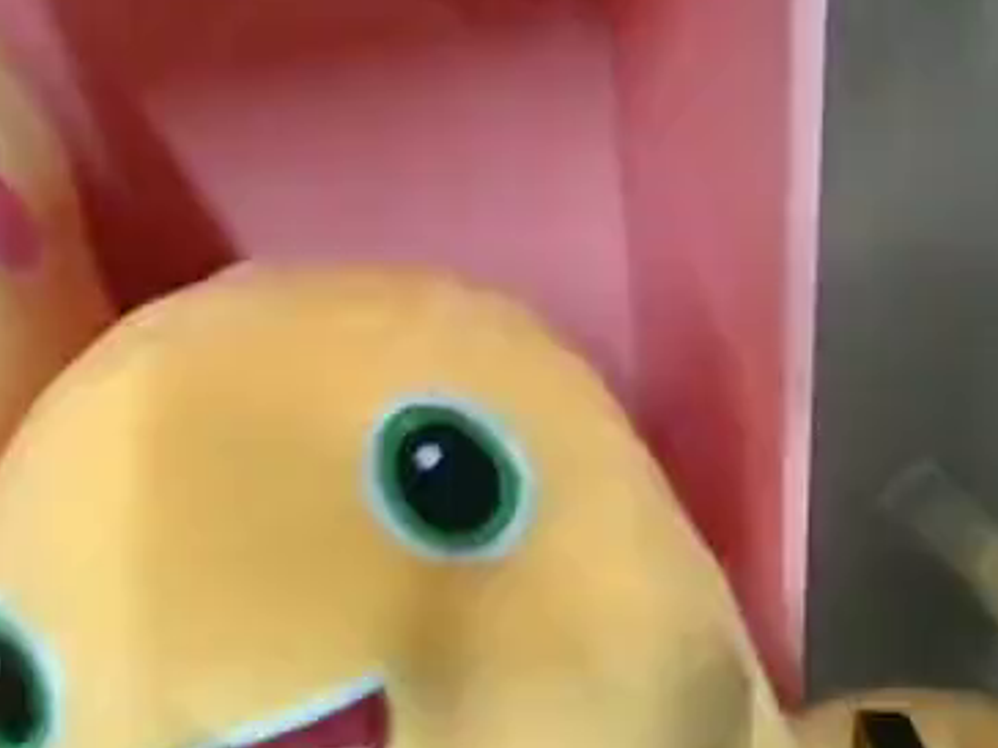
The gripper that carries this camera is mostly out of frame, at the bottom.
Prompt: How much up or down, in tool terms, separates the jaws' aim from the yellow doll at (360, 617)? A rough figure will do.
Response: 3 cm up

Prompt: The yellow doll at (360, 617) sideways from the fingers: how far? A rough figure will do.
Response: 2 cm left

